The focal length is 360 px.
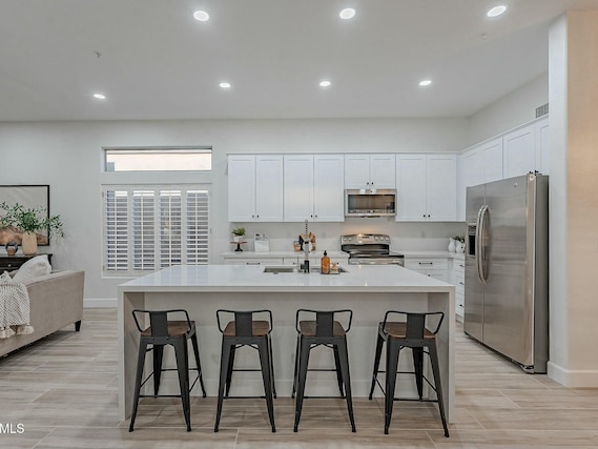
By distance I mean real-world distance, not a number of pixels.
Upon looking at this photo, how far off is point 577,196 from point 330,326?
2443mm

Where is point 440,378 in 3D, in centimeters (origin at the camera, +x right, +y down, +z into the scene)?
(100, 109, 258)

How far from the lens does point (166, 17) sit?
2.94m

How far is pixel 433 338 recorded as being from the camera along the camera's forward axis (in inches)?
92.7

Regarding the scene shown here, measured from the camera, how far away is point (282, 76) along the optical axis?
13.6 ft

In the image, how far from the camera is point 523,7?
2977mm

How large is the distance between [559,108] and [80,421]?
4511 millimetres

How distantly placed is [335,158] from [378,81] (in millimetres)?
1467

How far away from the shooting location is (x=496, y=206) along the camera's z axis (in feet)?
12.4

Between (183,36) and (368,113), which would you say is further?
(368,113)

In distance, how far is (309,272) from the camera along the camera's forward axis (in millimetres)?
3166

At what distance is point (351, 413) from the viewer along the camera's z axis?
234 centimetres

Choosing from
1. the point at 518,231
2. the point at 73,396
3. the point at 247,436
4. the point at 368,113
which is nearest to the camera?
the point at 247,436

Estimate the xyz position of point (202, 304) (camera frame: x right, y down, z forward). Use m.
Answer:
(-0.76, 0.63, 2.79)

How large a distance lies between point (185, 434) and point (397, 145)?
16.7ft

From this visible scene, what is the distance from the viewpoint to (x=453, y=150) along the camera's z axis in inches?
234

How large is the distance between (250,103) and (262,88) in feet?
1.95

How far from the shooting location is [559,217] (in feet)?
10.4

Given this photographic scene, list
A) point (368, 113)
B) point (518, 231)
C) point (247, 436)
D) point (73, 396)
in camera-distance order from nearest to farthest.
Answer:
point (247, 436) < point (73, 396) < point (518, 231) < point (368, 113)

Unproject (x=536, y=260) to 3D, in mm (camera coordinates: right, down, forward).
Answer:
(2152, 325, 3336)

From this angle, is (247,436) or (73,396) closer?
(247,436)

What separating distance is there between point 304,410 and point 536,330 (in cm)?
228
